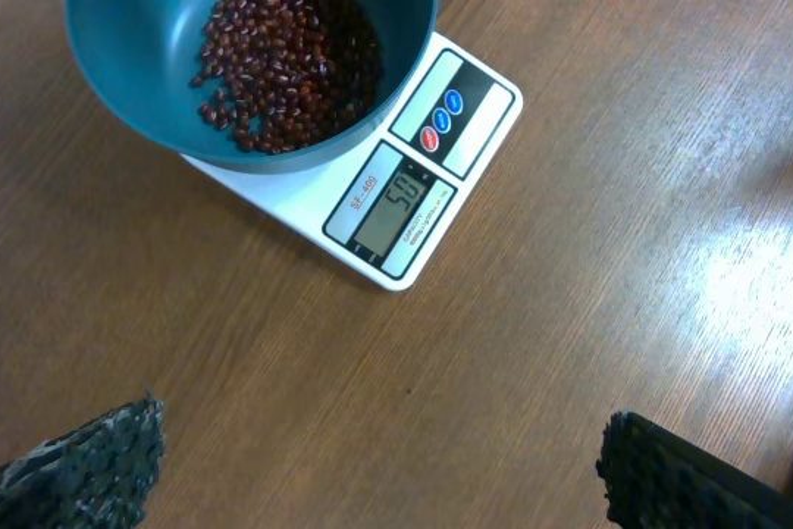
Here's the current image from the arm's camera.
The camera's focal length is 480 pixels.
Prompt: Would moving the gripper 10 centimetres in its pointing direction leave it still before the white scale at (411, 206)? Write 1 for yes and 0 for no.
Response: 1

Prompt: How far left/right must the TCP travel to sit in line with the white scale at (411, 206)? Answer in cm.
Response: right 1.3

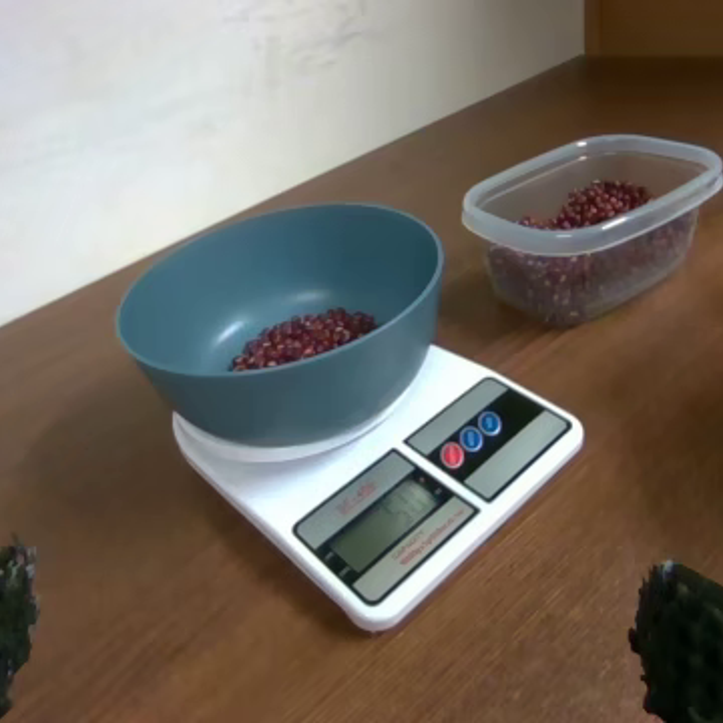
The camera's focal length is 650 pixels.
Prompt: Would moving the gripper 27 centimetres in its pointing direction leave it still before the teal bowl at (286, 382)? Write 1 for yes and 0 for no.
Response: 0

Prompt: How far left/right must the TCP travel to sit in line with the white scale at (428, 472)? Answer in cm.
Response: right 4.0

